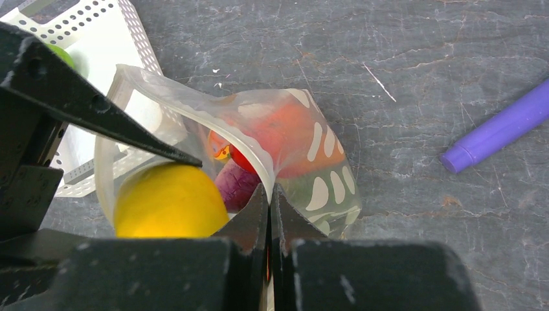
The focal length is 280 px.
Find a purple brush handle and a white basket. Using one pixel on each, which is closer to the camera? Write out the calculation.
Purple brush handle: pixel (525, 115), depth ≈ 29.1 cm
White basket: pixel (96, 30), depth ≈ 47.6 cm
Depths: 29.1 < 47.6
Closer: purple brush handle
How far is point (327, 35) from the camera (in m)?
0.389
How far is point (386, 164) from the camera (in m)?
0.338
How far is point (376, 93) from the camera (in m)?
0.359
